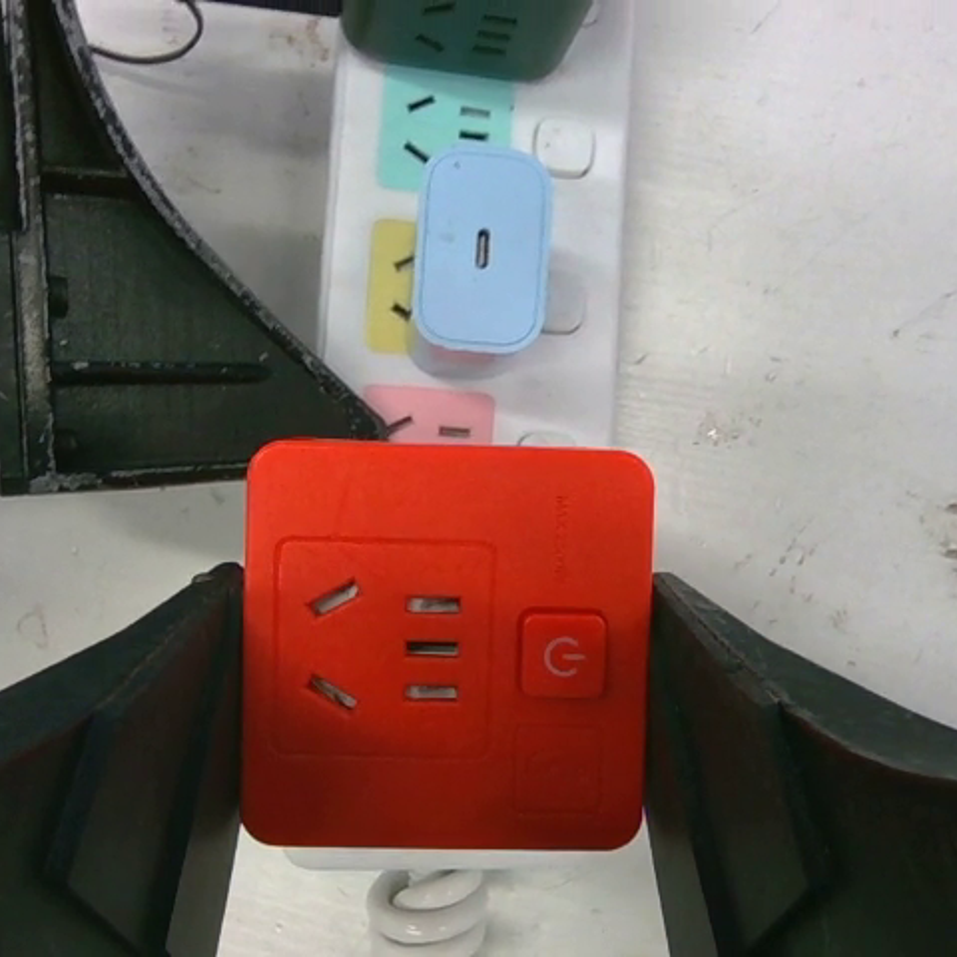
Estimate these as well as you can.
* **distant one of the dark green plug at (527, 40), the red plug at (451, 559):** the dark green plug
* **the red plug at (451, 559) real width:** 5.7 cm
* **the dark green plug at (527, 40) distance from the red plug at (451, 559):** 13.8 cm
